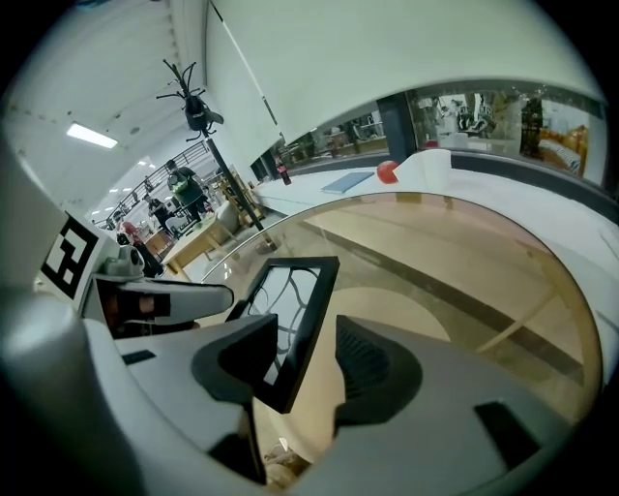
- From the spot at 315,161, how far is the spot at 290,225? Measure in cm.
- 101.0 centimetres
- i need the depth for the spot at 289,210
Measure in cm.
- 132.4 centimetres
- Is it the case that the spot at 329,191 lies farther from the camera than the spot at 297,137? Answer yes or no.
- No
